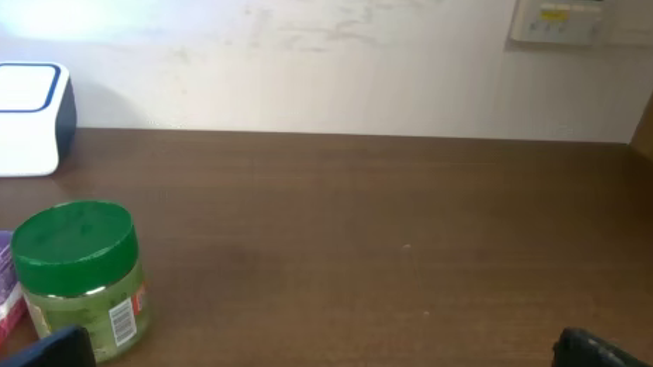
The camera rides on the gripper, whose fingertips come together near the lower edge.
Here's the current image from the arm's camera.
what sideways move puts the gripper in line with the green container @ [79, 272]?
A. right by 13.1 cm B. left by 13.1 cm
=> B
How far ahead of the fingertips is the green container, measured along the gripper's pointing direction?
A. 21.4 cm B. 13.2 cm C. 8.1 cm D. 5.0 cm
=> B
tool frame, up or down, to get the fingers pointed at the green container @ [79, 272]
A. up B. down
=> B
